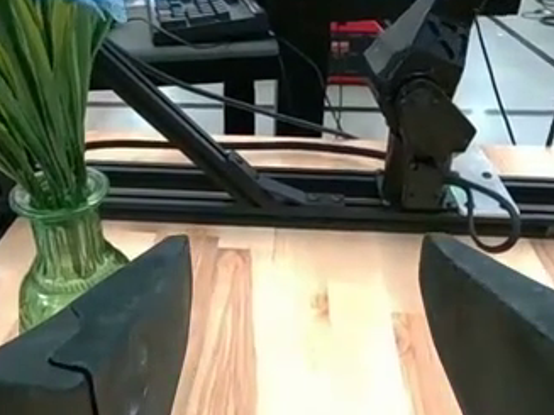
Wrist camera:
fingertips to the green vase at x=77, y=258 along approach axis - 16.0 cm.
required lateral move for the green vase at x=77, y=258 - Left.
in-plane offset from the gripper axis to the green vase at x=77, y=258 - 10.7 cm to the left, 9.3 cm down.
